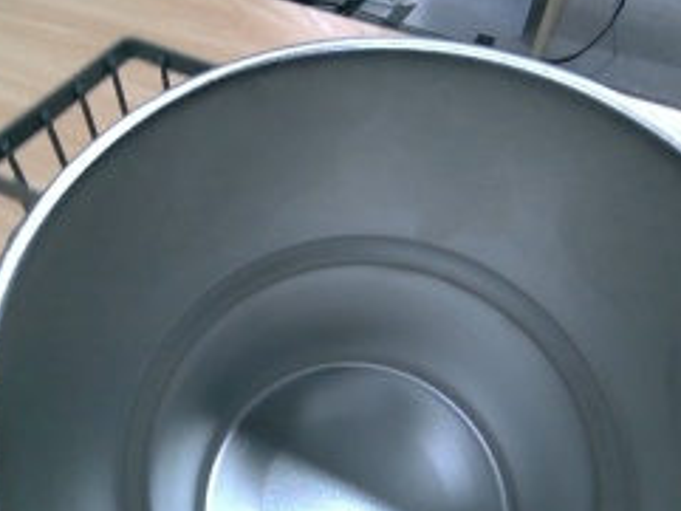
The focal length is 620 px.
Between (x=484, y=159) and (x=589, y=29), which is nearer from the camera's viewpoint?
(x=484, y=159)

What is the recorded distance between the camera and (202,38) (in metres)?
0.444

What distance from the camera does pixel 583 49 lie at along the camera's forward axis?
1674 mm

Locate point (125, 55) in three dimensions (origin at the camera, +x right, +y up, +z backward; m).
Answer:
(-0.090, 0.084, -0.255)

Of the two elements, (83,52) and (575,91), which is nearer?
(575,91)

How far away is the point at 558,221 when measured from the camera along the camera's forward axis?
78mm

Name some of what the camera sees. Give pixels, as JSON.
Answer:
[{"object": "steel cup", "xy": [416, 357]}]

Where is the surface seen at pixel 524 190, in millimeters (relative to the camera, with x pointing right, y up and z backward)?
(23, 8, -79)

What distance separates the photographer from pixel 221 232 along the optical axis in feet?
0.273

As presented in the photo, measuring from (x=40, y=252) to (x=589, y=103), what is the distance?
6.0 centimetres

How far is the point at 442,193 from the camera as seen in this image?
85 millimetres

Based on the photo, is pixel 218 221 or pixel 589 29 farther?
pixel 589 29

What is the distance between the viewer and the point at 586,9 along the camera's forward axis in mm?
1813

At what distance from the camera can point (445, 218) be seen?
0.288ft

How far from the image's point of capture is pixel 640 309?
0.073 m

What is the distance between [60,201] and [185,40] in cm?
41.9

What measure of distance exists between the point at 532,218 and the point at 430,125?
0.059ft

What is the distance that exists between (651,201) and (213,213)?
52 mm
